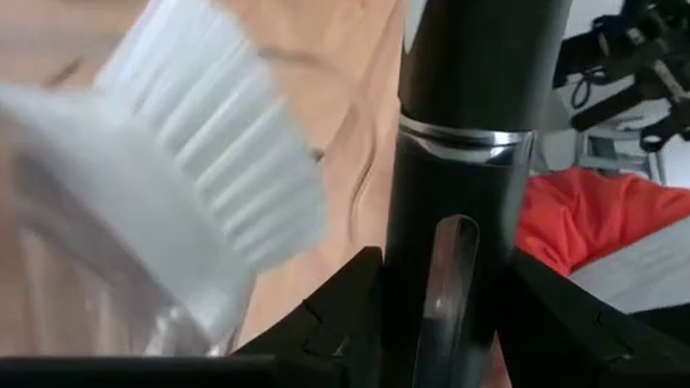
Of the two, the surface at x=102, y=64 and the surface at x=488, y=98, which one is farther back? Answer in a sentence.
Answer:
In terms of distance to the camera, between the surface at x=102, y=64 and the surface at x=488, y=98 the larger belongs to the surface at x=102, y=64.
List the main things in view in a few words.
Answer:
White-bristled brush, black cylindrical object, red cloth, wood-toned surface, black gripper parts
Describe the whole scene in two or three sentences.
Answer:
A black cylindrical object with a shiny silver band stands out between the dark gripper parts at the bottom of the view. To its left is a blurry brush with white bristles in front of a light wood-toned surface. Red fabric and black mechanical parts can be seen on the right.
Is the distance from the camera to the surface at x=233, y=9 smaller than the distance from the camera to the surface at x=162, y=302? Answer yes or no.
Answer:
No
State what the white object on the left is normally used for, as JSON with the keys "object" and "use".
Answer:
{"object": "brush", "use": "scrubbing and cleaning"}
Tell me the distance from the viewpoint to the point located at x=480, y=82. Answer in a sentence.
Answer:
The point located at x=480, y=82 lies at roughly 70 millimetres from the camera.
